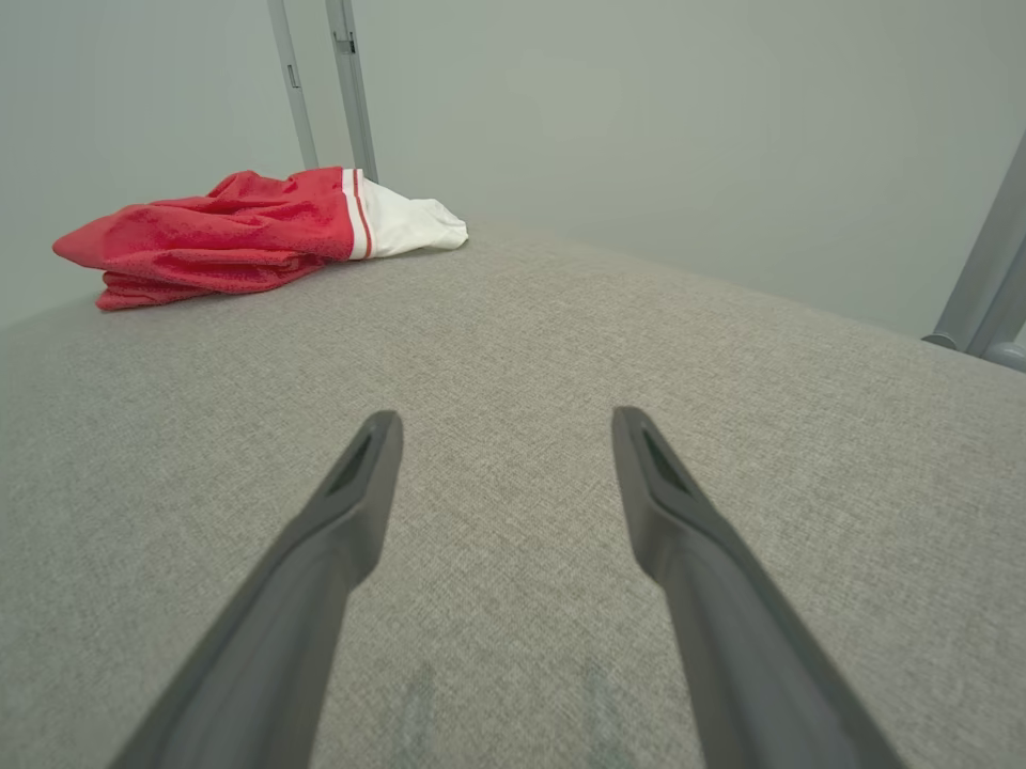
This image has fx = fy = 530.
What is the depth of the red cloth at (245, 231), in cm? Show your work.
True size ~ 20.8 cm
Edges: (60, 255), (349, 218)
Size in pixels = sqrt((349 - 60)**2 + (255 - 218)**2) = 291 px
Distance from the camera = focal length * true size / size in pixels = 530 * 20.8 / 291 = 37.9 cm
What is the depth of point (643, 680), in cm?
14.4
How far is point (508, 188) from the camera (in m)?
0.856
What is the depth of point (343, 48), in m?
0.941
